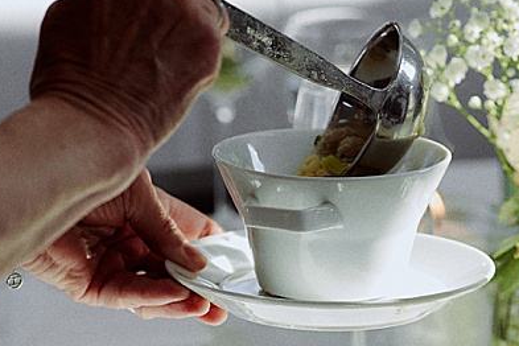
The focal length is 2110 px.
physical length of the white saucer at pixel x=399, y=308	168 mm.
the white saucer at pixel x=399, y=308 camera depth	1045 mm.
